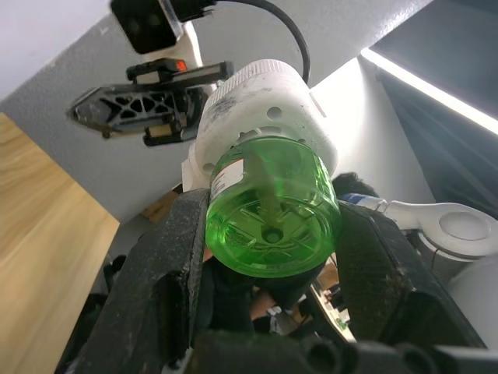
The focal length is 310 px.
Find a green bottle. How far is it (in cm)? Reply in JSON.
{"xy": [274, 225], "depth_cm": 9.4}
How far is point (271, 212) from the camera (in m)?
0.09
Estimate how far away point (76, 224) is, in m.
0.46
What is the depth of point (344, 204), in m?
0.09
